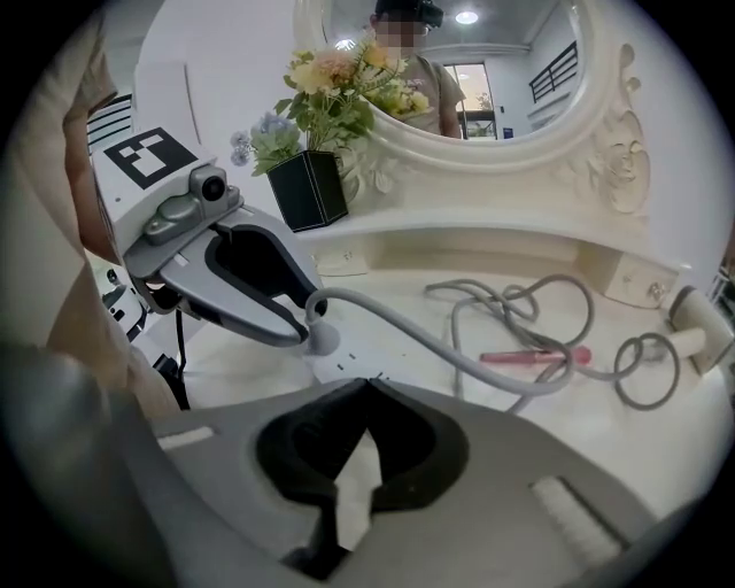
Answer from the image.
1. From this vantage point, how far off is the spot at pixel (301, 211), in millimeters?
266 millimeters
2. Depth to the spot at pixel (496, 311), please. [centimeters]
17.3 centimeters
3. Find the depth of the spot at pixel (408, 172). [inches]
10.5 inches
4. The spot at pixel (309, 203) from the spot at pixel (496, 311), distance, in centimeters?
30.4 centimeters
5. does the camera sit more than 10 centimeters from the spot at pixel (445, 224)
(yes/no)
yes
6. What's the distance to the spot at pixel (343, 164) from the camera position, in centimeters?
27.9 centimeters
